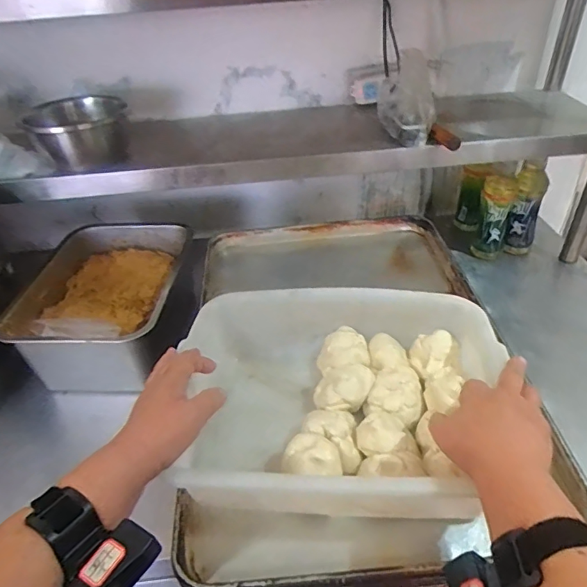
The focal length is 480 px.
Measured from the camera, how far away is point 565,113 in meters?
1.094

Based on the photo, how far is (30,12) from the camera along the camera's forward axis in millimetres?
846

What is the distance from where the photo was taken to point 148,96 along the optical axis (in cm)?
101.7

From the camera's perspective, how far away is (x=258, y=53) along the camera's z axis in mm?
1369

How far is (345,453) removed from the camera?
499 millimetres

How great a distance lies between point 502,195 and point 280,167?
466 mm

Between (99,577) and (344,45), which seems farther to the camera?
(344,45)

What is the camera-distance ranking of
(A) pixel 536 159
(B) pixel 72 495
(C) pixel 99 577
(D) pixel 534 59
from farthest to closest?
(D) pixel 534 59, (A) pixel 536 159, (B) pixel 72 495, (C) pixel 99 577

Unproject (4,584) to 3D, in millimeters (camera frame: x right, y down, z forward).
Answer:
(-187, 189, 312)

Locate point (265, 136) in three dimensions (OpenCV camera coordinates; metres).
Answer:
(-0.060, -0.336, 1.033)

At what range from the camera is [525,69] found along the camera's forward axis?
113.2cm

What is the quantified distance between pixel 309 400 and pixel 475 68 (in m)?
0.910

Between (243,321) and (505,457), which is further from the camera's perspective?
(243,321)

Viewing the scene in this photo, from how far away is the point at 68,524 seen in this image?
0.343 metres

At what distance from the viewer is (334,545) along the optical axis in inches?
18.14

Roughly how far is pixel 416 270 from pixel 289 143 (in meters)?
0.419

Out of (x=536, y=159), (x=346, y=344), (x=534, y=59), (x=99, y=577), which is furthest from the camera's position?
(x=534, y=59)

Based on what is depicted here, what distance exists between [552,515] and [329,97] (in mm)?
976

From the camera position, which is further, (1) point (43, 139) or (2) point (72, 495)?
(1) point (43, 139)

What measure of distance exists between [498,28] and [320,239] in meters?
0.644

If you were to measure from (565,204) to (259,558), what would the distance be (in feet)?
4.070

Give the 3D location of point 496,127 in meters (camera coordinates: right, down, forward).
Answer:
(0.471, -0.385, 1.117)

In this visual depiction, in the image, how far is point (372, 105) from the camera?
106.3cm
